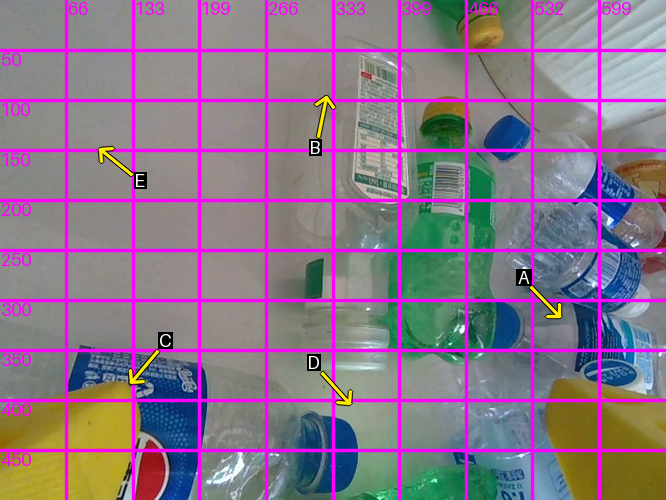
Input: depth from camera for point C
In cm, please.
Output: 12.9
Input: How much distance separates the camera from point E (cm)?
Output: 18.7
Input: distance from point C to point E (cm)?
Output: 11.4
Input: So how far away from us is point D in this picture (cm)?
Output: 21.5
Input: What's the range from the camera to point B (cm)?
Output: 20.0
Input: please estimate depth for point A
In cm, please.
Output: 23.9
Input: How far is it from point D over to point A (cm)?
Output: 13.4
